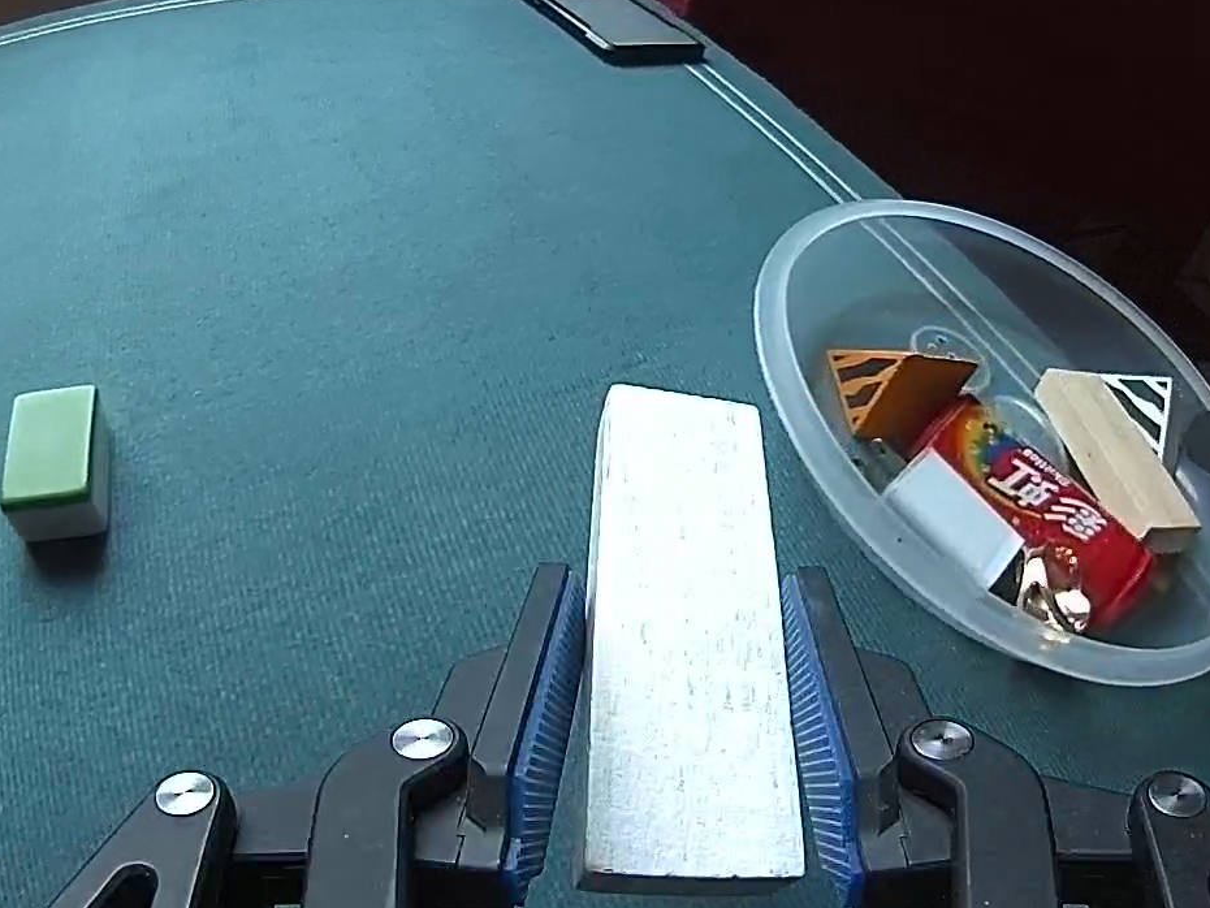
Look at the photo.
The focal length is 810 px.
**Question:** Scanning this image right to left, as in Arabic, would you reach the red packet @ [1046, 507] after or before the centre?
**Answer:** before

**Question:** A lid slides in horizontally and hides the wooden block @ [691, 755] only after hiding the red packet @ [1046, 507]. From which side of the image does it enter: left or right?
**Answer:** right

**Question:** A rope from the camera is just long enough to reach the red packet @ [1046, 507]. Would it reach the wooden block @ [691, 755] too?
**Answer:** yes

